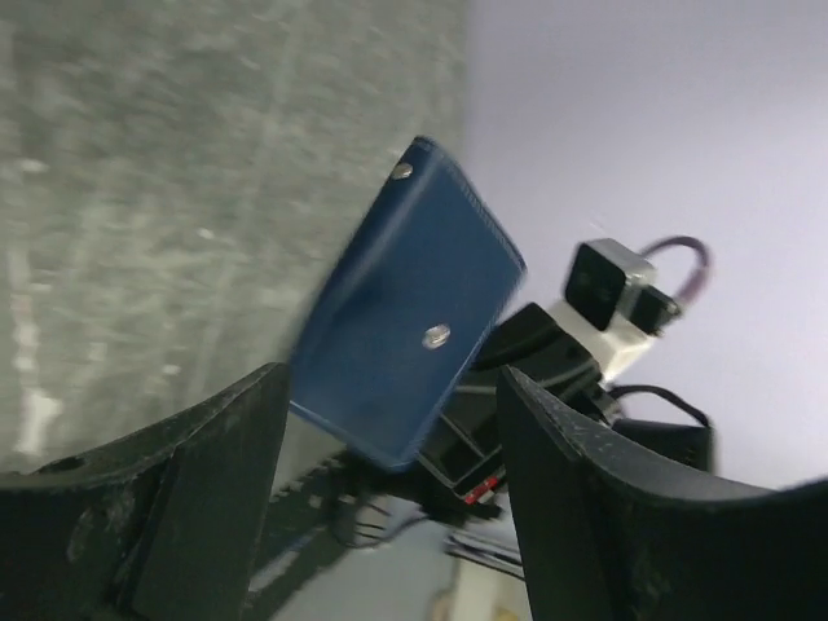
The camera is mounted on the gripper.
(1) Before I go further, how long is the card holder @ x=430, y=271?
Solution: ~10.2 centimeters
